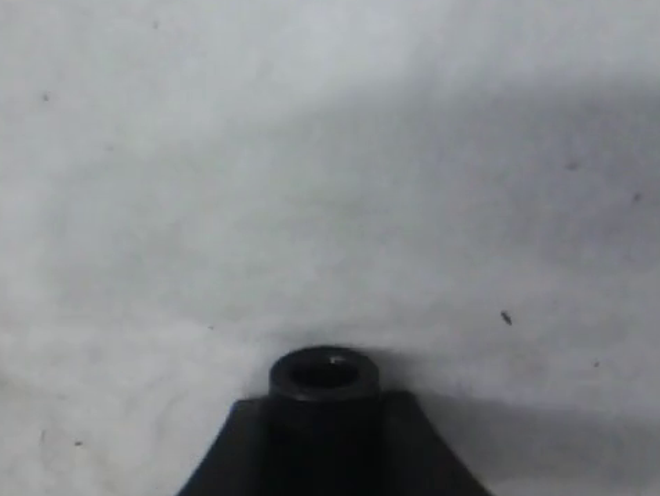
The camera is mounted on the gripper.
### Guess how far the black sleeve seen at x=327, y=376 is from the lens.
around 11.5 cm

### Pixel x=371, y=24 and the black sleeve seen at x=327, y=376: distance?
around 5.7 cm

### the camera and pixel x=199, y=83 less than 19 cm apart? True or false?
true

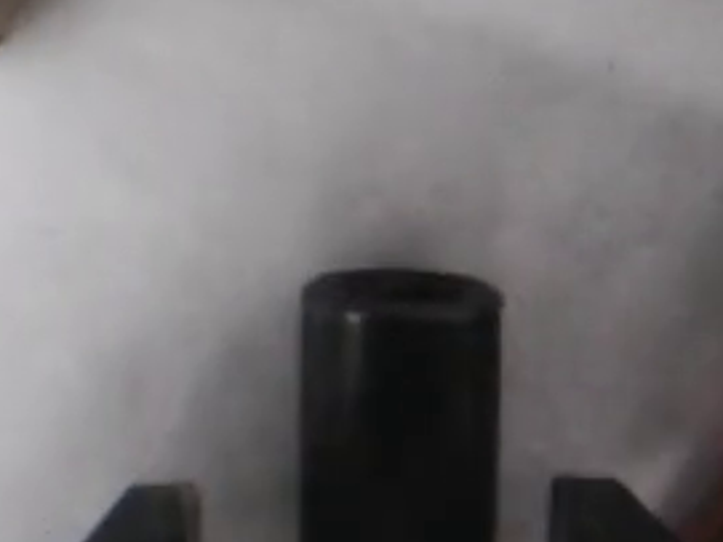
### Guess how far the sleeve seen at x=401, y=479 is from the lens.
around 12.3 cm

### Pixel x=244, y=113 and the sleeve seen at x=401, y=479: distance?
around 3.9 cm

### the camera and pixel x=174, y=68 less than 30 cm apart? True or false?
true

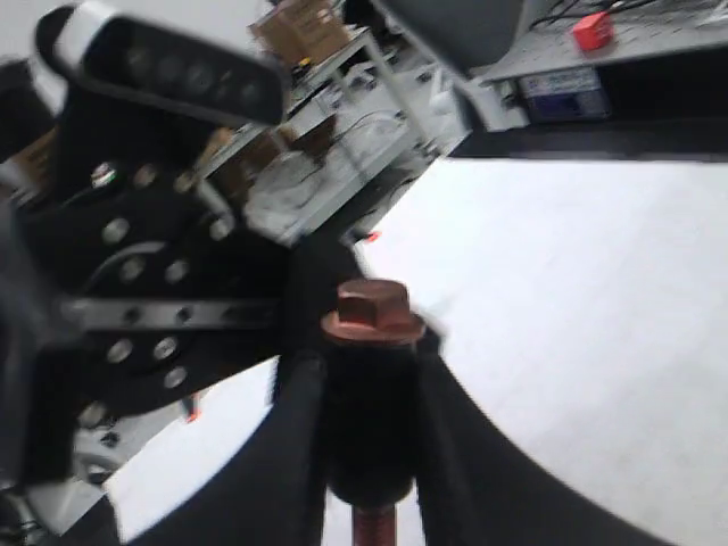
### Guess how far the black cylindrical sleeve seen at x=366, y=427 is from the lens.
around 10.7 cm

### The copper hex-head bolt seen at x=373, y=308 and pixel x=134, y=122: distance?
around 11.3 cm

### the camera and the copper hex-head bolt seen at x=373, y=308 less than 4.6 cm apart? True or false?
false

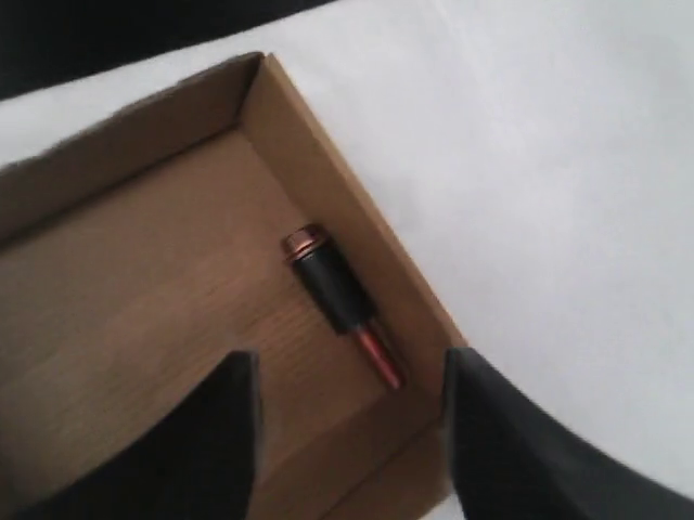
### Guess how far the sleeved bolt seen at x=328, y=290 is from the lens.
around 20.2 cm

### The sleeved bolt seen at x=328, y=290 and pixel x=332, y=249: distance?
around 1.6 cm

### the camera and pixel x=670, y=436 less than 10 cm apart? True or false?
false

